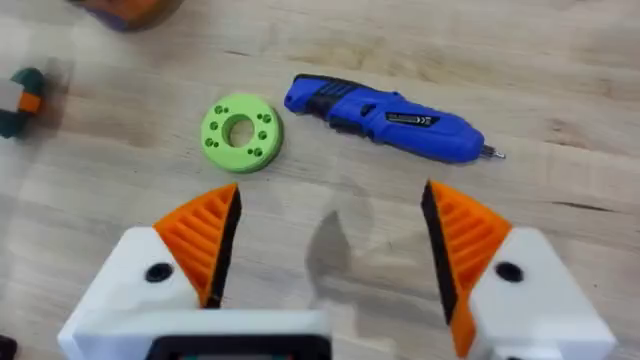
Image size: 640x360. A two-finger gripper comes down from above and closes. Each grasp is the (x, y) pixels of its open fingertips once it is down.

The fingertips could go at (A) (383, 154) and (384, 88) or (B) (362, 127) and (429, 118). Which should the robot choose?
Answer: A

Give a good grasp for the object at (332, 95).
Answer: [[370, 152], [391, 84]]

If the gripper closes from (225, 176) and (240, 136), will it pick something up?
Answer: Yes

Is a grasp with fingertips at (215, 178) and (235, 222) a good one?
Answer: No

